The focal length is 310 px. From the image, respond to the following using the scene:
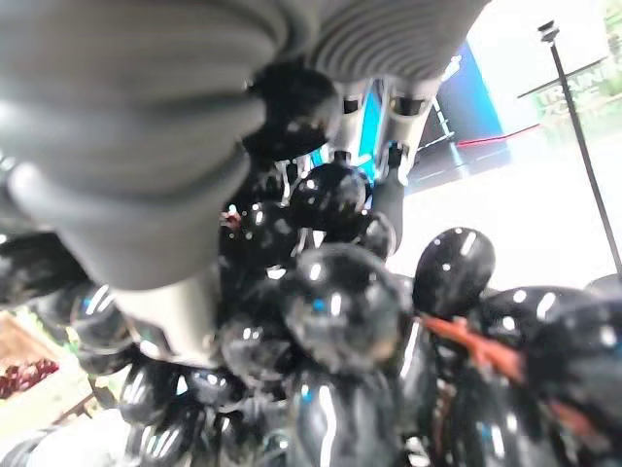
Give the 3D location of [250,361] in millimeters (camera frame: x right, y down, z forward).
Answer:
(-13, 33, 88)

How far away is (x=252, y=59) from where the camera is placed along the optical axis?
2.56 inches

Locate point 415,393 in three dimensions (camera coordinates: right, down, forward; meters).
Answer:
(0.043, 0.052, 0.110)

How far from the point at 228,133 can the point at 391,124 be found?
0.102 m

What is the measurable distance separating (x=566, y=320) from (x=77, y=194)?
5.56 inches

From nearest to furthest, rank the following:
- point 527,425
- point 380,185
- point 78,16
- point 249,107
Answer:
point 78,16, point 249,107, point 527,425, point 380,185

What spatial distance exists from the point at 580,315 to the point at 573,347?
1.1 cm

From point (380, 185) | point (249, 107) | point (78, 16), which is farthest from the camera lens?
point (380, 185)

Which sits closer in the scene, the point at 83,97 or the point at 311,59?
the point at 83,97

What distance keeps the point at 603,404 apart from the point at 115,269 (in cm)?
14.1

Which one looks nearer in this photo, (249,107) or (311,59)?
(249,107)

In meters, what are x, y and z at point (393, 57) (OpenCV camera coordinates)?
(0.034, -0.068, 0.110)

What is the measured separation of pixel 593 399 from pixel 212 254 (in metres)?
0.120

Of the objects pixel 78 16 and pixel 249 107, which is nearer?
pixel 78 16

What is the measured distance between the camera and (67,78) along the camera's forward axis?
0.165 ft

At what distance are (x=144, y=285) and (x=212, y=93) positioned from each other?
47 mm

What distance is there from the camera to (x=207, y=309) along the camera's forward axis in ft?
0.293

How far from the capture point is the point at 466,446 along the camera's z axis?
10.4 centimetres

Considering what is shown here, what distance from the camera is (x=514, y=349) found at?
0.107 meters

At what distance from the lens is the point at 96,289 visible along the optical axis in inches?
3.91

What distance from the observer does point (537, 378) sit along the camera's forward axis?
101mm

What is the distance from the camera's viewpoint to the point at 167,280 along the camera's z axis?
0.077 meters

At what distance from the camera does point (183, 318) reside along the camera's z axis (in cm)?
8.5
